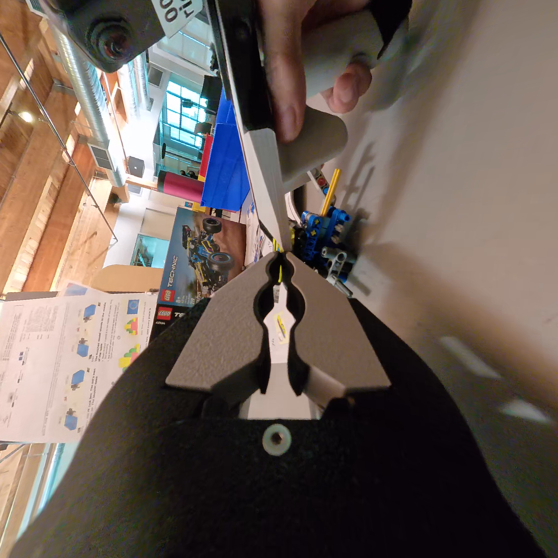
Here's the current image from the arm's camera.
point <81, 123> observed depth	450.2 centimeters
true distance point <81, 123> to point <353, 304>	656.4 centimeters
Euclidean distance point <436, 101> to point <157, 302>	41.0 centimeters
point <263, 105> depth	11.2 centimeters
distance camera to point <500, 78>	9.8 centimeters
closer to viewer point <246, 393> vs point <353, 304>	point <246, 393>
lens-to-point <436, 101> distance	12.4 centimeters
